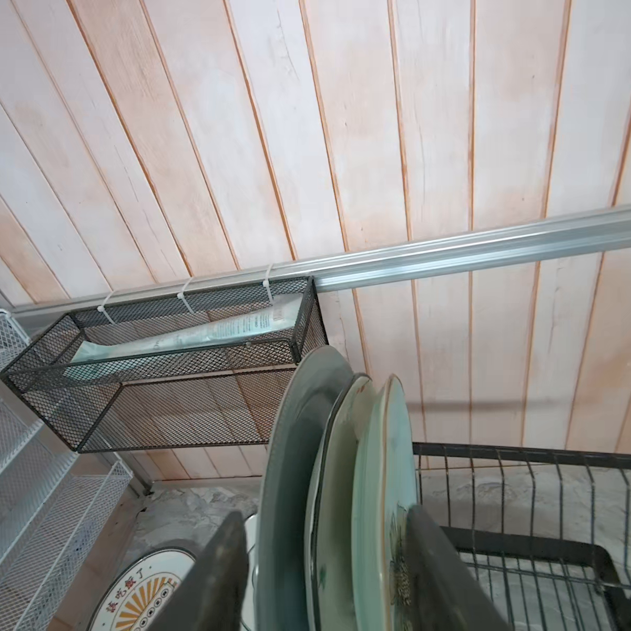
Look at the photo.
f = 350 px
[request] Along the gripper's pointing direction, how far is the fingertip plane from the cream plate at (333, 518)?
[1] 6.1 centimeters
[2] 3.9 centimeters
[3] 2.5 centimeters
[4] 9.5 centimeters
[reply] 1
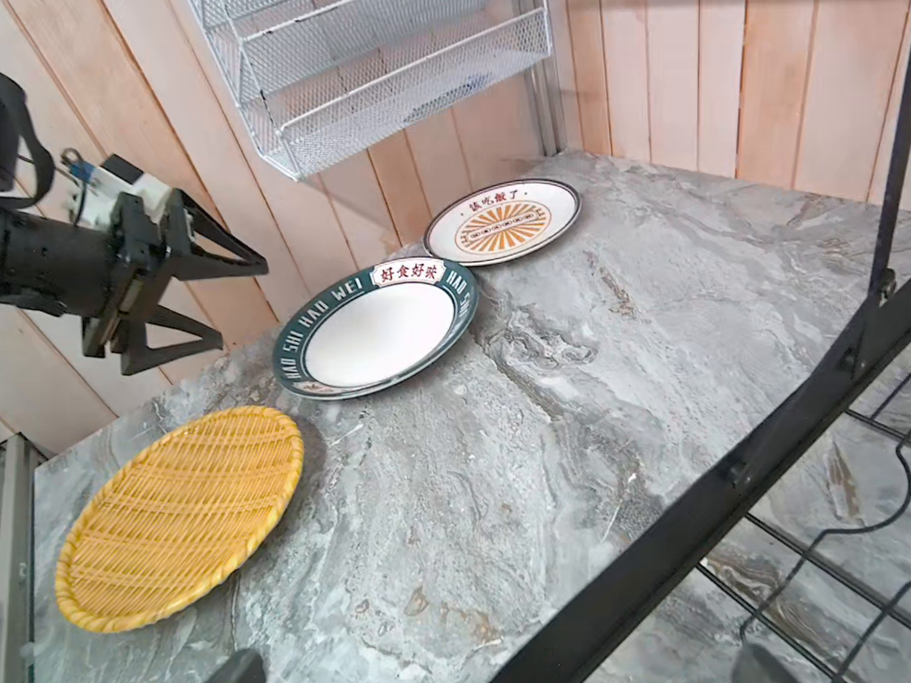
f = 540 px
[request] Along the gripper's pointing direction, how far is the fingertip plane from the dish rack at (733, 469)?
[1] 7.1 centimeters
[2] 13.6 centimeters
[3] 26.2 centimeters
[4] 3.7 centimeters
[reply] 2
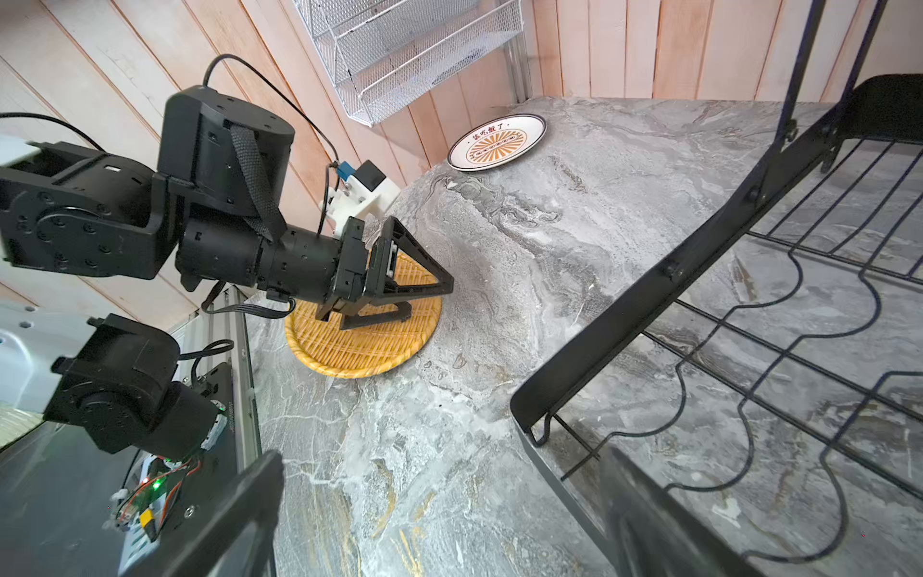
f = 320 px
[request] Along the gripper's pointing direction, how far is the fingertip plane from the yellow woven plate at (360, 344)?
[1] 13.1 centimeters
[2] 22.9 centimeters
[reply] 2
